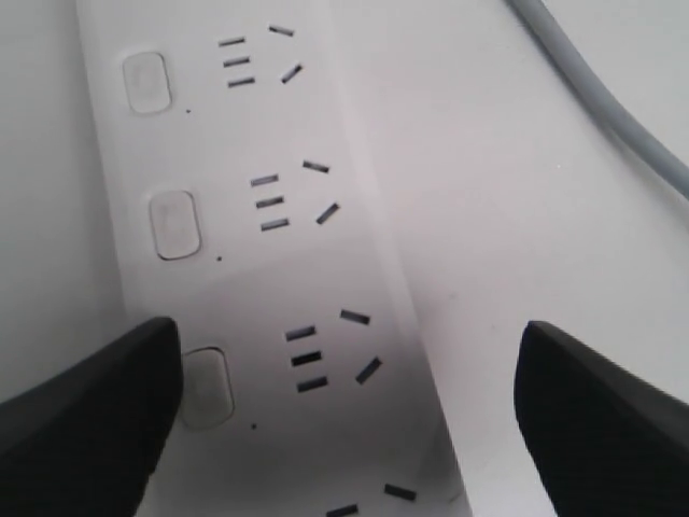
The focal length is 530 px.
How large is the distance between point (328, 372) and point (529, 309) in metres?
0.07

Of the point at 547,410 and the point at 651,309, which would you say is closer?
the point at 547,410

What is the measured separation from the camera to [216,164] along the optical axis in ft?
0.49

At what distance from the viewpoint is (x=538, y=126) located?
187 mm

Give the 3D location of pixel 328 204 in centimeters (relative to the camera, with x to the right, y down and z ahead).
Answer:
(-0.4, -0.9, 14.8)

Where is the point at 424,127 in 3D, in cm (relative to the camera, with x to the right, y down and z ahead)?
(2.8, -3.8, 18.6)

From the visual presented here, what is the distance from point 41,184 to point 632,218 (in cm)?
19.3

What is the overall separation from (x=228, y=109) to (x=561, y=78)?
12.0cm

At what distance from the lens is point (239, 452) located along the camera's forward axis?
130 mm

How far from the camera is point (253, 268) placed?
0.468ft

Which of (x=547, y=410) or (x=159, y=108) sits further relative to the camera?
(x=159, y=108)

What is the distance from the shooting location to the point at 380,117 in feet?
0.61

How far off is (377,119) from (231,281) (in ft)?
0.27

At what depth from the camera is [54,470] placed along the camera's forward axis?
72 mm

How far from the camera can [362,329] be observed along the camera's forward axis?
13.9 cm

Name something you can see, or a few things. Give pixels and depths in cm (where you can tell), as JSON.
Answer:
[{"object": "cord", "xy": [604, 107]}, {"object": "switches", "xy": [206, 388], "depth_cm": 13.3}]

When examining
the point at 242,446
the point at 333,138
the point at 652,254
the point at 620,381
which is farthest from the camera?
the point at 652,254

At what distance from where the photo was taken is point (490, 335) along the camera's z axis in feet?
0.55
